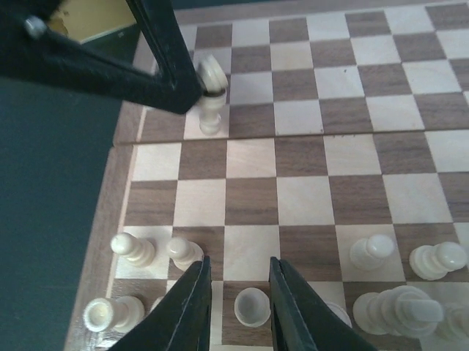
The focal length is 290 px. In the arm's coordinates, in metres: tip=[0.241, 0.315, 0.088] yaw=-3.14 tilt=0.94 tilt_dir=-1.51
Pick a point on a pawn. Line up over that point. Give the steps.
Pawn: pixel (430, 262)
Where the gripper would land: (248, 292)
Offset right in the picture ≈ 0.085 m
Offset up in the picture ≈ 0.011 m
Picture right, in the arm's axes = (cos(yaw), sin(yaw)) = (cos(-3.14), sin(-3.14)) = (-1.000, -0.002)
Picture up, in the arm's axes = (-sin(yaw), cos(yaw)) = (0.002, -1.000)
Move = offset right × picture right + offset up × picture up = 0.085 × (-1.000, -0.002) + 0.011 × (0.002, -1.000) = (-0.085, -0.011) m
Target = tip + move = (0.241, 0.315) + (-0.085, -0.011) = (0.156, 0.304) m
Length of the move = √((-0.085)² + (-0.011)²) = 0.086 m
Already lined up (within 0.02 m)? 0.086 ≥ 0.02, so no
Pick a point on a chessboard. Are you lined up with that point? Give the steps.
Chessboard: pixel (339, 148)
Where the gripper would land: (248, 292)
Offset right in the picture ≈ 0.058 m
Offset up in the picture ≈ 0.084 m
Picture right, in the arm's axes = (cos(yaw), sin(yaw)) = (cos(-3.14), sin(-3.14)) = (-1.000, -0.002)
Picture up, in the arm's axes = (-sin(yaw), cos(yaw)) = (0.002, -1.000)
Move = offset right × picture right + offset up × picture up = 0.058 × (-1.000, -0.002) + 0.084 × (0.002, -1.000) = (-0.058, -0.084) m
Target = tip + move = (0.241, 0.315) + (-0.058, -0.084) = (0.183, 0.231) m
Length of the move = √((-0.058)² + (-0.084)²) = 0.102 m
Lined up (within 0.02 m)? 0.102 ≥ 0.02, so no
